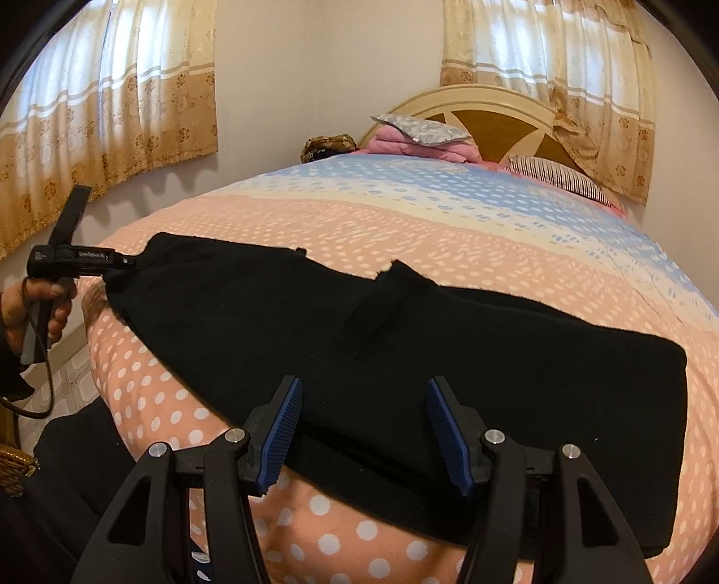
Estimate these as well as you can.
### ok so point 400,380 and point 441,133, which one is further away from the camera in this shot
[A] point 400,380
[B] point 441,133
B

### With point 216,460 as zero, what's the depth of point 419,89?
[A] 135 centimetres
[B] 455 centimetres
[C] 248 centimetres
A

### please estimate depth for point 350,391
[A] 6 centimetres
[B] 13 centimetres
B

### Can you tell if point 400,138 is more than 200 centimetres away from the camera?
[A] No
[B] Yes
A

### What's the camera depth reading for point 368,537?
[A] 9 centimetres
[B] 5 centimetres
A

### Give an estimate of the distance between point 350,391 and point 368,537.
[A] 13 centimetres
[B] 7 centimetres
B

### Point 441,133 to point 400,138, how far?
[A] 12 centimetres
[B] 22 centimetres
B

